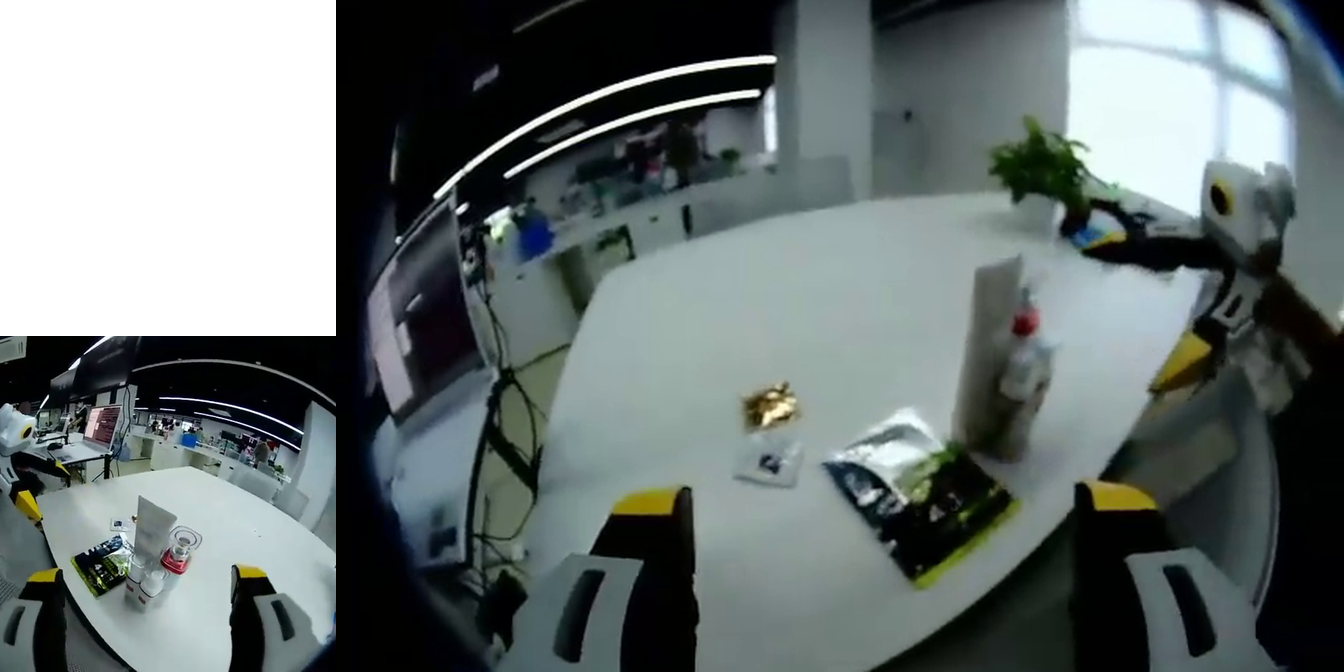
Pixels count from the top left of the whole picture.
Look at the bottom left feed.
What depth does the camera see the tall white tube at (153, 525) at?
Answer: 18.6 cm
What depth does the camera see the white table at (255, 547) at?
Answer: 44.3 cm
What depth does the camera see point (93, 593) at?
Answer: 21.2 cm
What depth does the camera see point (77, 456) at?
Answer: 51.8 cm
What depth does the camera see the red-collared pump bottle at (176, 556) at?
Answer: 17.6 cm
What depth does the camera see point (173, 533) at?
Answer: 18.3 cm
